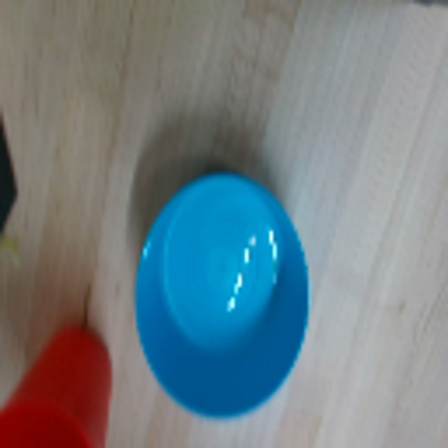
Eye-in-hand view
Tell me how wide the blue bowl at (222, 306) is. 11.5 centimeters
